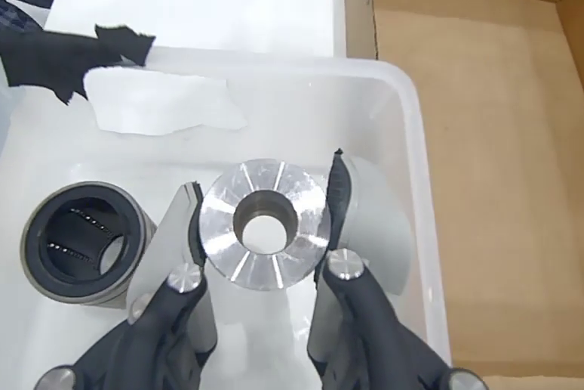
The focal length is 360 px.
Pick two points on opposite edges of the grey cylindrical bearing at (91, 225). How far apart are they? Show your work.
Physical span ≈ 5.1 cm
Edges: (55, 300), (111, 184)
Span in pixels = √((111 - 55)² + (300 - 184)²) = 129 px
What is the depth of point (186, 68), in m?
0.15
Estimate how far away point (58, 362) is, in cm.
19.4
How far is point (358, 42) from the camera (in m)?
0.24
